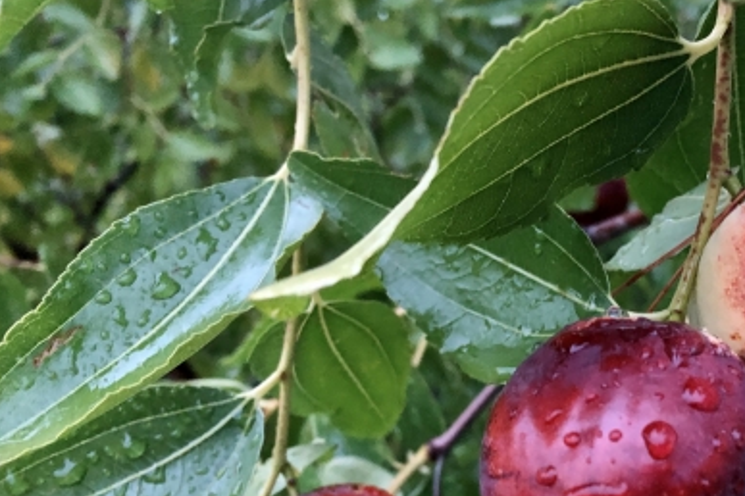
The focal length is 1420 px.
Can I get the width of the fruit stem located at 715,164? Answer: The fruit stem located at 715,164 measures 0.2 cm across.
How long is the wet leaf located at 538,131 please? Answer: From one end to the other, the wet leaf located at 538,131 is roughly 5.1 cm.
